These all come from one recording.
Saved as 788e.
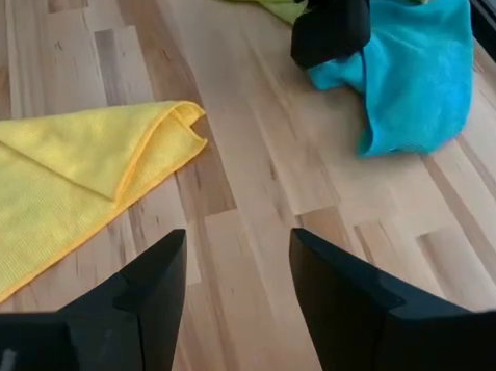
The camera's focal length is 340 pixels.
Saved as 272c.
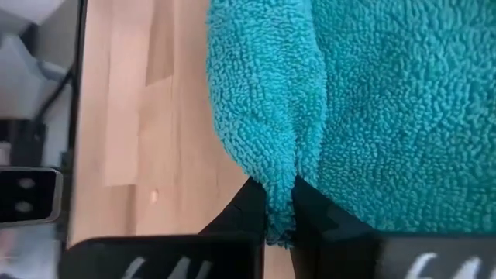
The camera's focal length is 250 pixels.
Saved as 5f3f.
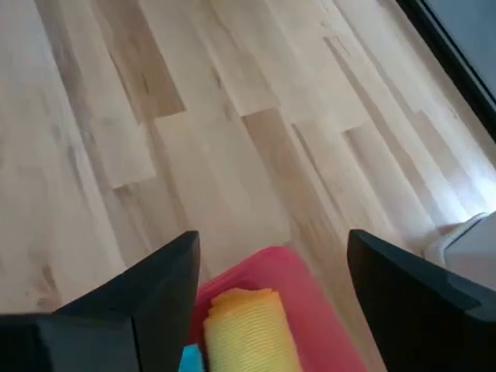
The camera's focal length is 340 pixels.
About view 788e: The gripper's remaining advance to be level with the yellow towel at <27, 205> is 154 mm.
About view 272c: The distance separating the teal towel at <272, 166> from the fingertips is 19 mm.
